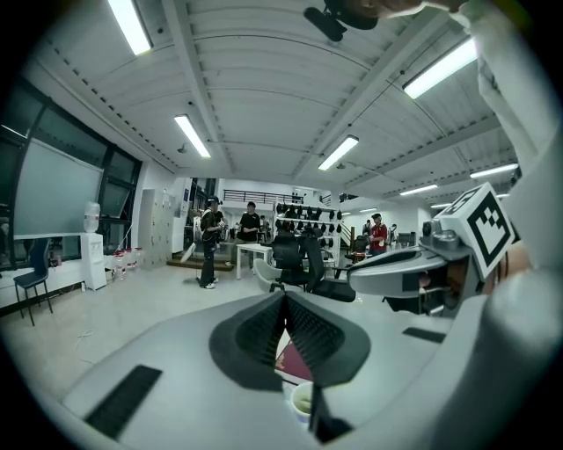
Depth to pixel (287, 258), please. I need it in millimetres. It's about 2133 millimetres away.
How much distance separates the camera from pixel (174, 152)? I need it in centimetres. Roughly 258.2 centimetres.
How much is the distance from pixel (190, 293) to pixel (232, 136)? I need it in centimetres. Looks like 296.7 centimetres.
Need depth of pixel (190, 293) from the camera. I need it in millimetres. It's about 1796 millimetres away.
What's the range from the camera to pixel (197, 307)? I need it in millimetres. It's roughly 1485 millimetres from the lens.
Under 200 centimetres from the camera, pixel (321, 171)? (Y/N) N
